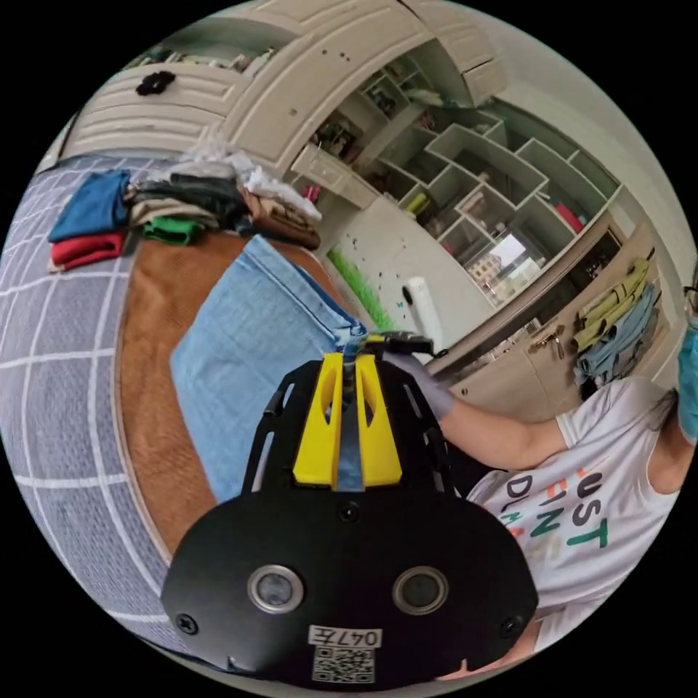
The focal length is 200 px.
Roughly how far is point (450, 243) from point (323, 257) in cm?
143.6

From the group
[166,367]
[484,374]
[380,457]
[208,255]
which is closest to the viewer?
[380,457]

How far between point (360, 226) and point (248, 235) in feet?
5.363

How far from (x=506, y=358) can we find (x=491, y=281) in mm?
691

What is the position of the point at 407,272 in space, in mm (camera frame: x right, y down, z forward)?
(510, -741, 1721)

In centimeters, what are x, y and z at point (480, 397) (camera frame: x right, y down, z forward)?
(92.2, 30.4, 127.3)

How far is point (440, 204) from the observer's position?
1693 millimetres

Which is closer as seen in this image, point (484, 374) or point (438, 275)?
point (484, 374)

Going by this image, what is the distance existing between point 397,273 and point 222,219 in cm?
154.4

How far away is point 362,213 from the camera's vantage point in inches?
74.19

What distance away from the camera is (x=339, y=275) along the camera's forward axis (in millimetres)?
2202

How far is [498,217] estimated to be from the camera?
1.246 meters

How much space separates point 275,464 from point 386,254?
2.054m

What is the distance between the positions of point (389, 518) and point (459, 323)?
1.730 m

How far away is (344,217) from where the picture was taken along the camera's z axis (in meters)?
2.018

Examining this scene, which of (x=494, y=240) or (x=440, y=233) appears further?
(x=440, y=233)

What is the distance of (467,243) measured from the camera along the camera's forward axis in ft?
4.730

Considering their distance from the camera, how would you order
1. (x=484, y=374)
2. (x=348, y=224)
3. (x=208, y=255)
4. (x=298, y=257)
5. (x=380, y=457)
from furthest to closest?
(x=348, y=224) → (x=484, y=374) → (x=298, y=257) → (x=208, y=255) → (x=380, y=457)

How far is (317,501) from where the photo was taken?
0.159 feet

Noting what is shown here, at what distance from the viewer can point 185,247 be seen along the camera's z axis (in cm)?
43.5

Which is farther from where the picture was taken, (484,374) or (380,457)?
(484,374)

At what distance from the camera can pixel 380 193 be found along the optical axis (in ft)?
5.590

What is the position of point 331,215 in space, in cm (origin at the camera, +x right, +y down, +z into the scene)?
(-22.7, -165.1, 210.4)
